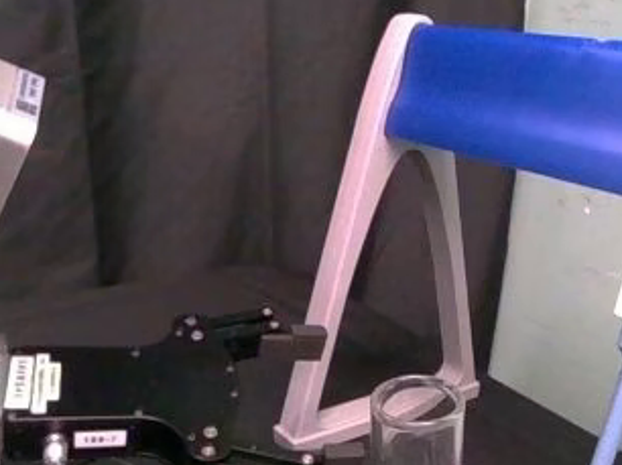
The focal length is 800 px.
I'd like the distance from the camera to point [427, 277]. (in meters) Estimated at 0.988 m.
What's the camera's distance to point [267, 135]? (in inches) Roughly 33.6 in from the viewpoint.
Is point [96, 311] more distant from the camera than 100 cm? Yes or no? No.
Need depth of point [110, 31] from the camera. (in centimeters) Close to 75.1 cm.
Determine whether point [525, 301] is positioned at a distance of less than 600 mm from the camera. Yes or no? No.
